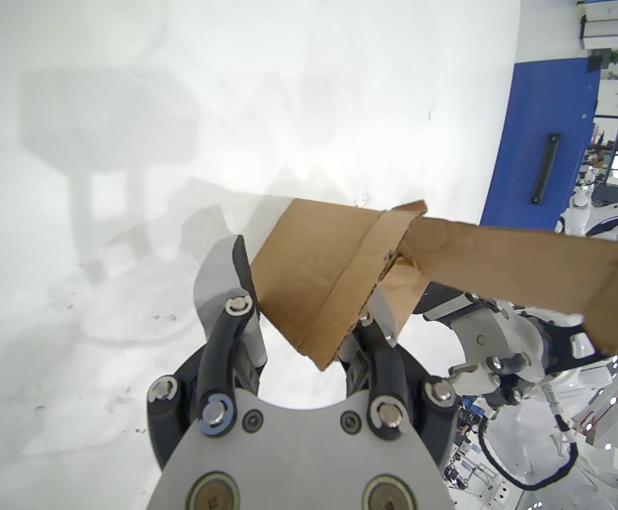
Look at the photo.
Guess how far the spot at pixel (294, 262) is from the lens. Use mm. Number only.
135
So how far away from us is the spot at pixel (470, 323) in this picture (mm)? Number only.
191
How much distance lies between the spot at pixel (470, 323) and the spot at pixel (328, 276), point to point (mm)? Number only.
161
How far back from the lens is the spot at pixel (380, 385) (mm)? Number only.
66
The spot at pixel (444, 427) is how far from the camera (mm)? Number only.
64
